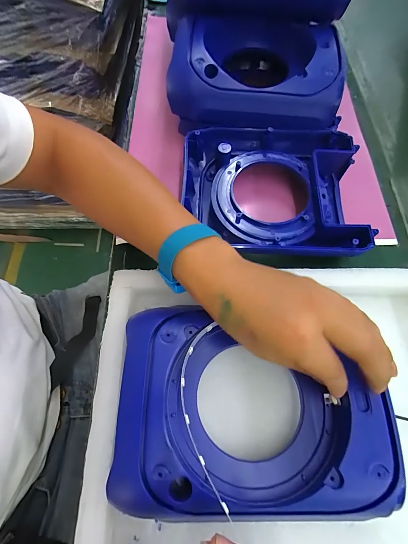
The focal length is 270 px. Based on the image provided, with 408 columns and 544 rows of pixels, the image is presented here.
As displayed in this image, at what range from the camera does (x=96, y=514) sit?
0.704ft

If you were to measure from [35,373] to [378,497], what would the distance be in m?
0.352

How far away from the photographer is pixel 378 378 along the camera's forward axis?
19.6 cm

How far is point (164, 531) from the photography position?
22.9cm

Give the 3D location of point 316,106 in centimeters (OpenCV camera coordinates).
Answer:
(14.4, -21.2, 35.1)

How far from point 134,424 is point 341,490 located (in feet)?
0.539

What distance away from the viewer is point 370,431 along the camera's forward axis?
0.690 ft

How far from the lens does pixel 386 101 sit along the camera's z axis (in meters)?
0.527

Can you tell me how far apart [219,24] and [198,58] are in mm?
98

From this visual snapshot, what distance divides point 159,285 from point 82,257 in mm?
1047

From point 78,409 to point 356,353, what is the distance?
35.0 cm

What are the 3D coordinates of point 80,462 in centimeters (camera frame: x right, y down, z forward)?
(-16.1, 25.0, 35.9)

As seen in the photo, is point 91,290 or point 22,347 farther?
point 91,290

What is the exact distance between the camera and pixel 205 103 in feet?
1.145

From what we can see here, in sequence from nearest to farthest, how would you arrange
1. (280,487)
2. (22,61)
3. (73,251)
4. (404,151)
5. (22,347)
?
1. (280,487)
2. (22,347)
3. (404,151)
4. (22,61)
5. (73,251)

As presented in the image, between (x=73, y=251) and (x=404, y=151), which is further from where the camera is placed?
(x=73, y=251)

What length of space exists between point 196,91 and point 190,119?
0.107 feet

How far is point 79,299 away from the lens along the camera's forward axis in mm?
441

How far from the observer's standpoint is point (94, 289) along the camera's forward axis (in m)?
0.446

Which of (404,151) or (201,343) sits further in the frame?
(404,151)

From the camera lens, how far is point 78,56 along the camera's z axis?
674mm

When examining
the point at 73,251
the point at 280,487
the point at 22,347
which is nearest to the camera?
the point at 280,487

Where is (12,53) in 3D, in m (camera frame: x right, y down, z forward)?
(-0.463, -0.531, 0.664)
